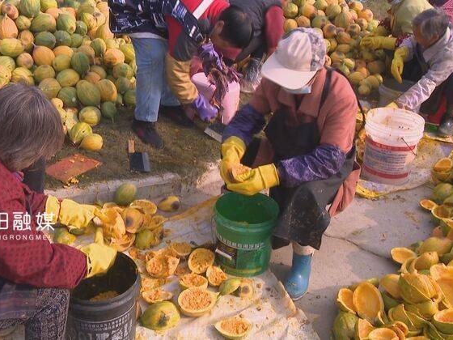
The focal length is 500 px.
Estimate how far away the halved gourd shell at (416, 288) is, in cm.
299.4
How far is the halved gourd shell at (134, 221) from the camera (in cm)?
366.8
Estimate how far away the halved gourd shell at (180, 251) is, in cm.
368.6
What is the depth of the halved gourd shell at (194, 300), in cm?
320.1
